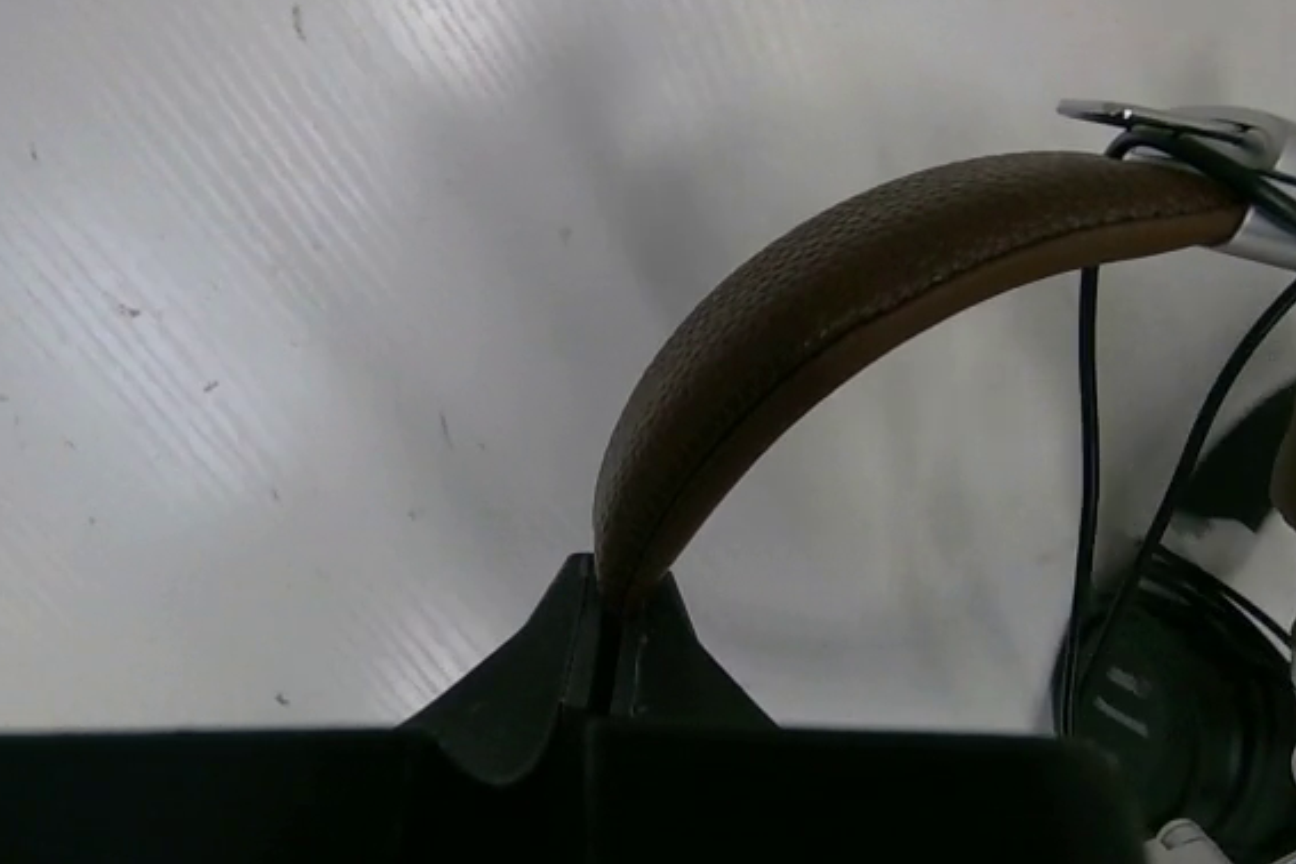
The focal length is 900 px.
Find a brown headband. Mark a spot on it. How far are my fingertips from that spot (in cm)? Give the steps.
Where the fingertips would meet: pixel (621, 579), depth ≈ 14.9 cm
Brown headband: pixel (904, 254), depth ≈ 10.2 cm
Forward = object depth - fingertip depth = 10.2 - 14.9 = -4.7 cm
Right of the fingertips ≈ 3.4 cm
Down from the fingertips ≈ -4.2 cm
Total distance = sqrt(forward^2 + right^2 + down^2) = sqrt((-4.7)^2 + 3.4^2 + (-4.2)^2) = 7.2 cm
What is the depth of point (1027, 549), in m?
0.267
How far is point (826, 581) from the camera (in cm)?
26.1
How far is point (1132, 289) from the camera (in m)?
0.241
